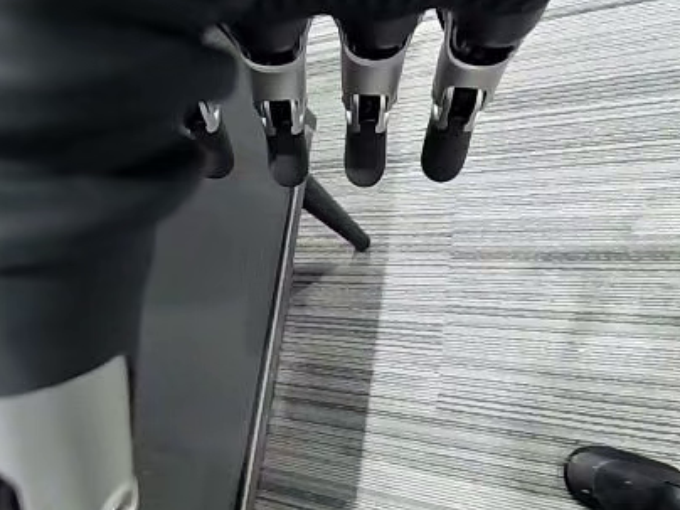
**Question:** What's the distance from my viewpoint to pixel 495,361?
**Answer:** 596 millimetres

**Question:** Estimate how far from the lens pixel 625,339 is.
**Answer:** 553 millimetres

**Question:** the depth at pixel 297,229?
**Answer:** 493 millimetres

